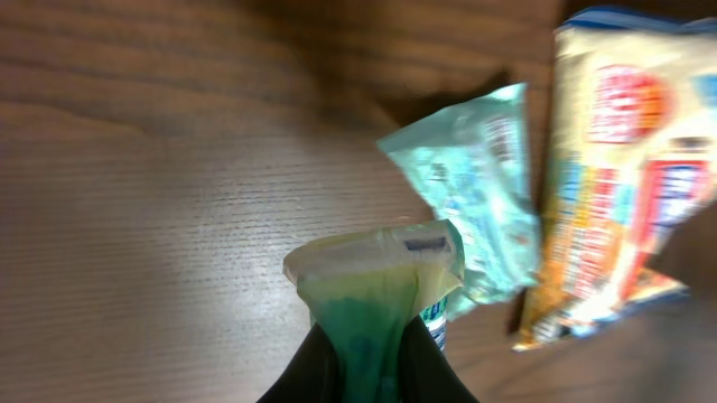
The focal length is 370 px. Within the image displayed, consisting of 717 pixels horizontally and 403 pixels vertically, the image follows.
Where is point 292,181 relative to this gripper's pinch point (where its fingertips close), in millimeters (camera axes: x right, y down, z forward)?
(-34, -44, 95)

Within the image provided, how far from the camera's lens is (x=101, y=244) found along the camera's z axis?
7.04 inches

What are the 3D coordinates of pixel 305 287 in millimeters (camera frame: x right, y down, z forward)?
(-13, 19, 83)

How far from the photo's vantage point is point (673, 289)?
26.7 centimetres

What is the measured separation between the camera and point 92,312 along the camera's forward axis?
19.1 centimetres

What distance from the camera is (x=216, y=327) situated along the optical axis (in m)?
0.214

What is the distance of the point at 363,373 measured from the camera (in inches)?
2.96

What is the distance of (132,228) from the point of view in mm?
179

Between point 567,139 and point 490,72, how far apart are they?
56 mm

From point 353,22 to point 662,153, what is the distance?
0.547ft

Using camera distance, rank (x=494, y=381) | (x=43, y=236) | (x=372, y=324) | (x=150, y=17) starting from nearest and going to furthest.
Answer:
(x=372, y=324)
(x=150, y=17)
(x=43, y=236)
(x=494, y=381)

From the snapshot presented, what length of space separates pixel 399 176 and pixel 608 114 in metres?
0.112

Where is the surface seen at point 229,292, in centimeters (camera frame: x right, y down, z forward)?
(-7.5, 5.2, 20.7)

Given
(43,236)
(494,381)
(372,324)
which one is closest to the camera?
(372,324)

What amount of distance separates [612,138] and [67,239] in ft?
0.906

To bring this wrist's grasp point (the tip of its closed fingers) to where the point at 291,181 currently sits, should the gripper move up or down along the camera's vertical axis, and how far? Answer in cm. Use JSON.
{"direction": "up", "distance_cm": 4.4}

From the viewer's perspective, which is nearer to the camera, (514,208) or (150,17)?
(150,17)

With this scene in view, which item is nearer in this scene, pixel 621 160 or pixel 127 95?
pixel 127 95

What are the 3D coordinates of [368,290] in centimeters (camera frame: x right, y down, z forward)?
(0.2, 2.0, 8.1)

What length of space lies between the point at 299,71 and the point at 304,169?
0.159ft

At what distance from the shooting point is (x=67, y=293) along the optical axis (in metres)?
0.184

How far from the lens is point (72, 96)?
0.152m

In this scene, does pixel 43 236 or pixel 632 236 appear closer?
pixel 43 236

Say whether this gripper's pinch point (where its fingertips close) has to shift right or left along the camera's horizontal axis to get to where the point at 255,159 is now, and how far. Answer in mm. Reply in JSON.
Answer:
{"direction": "left", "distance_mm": 51}

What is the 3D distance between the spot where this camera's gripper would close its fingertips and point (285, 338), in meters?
0.152

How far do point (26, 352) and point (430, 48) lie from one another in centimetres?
26.4

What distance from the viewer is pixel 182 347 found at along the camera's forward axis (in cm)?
21.4
